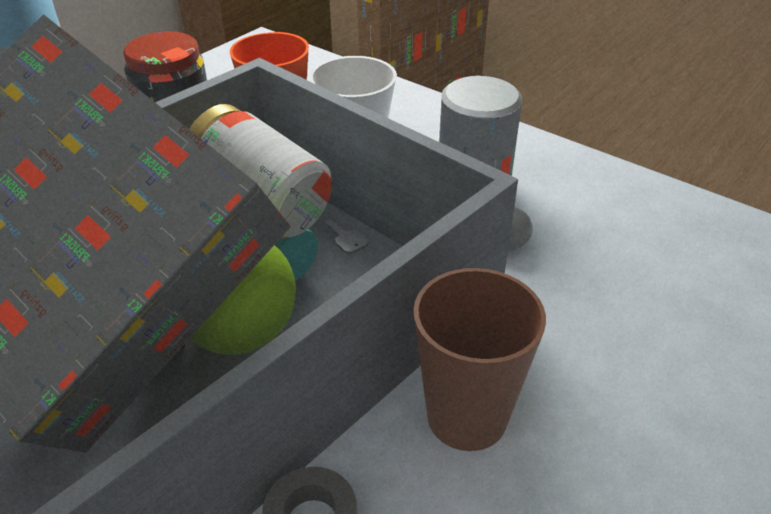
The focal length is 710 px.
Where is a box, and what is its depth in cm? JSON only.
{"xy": [105, 238], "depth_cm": 39.7}
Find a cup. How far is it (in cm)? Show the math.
Position in the image: (480, 331)
Edges: (433, 433), (497, 272)
Size in the image = sqrt((497 - 433)^2 + (433 - 272)^2) = 173 px
Real size ≈ 12.2 cm
Depth = focal length * real size / size in the image = 710 * 12.2 / 173 = 50.1 cm
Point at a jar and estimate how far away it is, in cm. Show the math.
Position in the image: (269, 164)
Edges: (222, 104), (317, 218)
Size in the image = sqrt((317 - 222)^2 + (218 - 104)^2) = 148 px
Real size ≈ 12.0 cm
Depth = focal length * real size / size in the image = 710 * 12.0 / 148 = 57.6 cm
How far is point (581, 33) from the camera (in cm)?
313.5
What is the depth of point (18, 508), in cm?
46.0
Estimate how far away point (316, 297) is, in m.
0.605
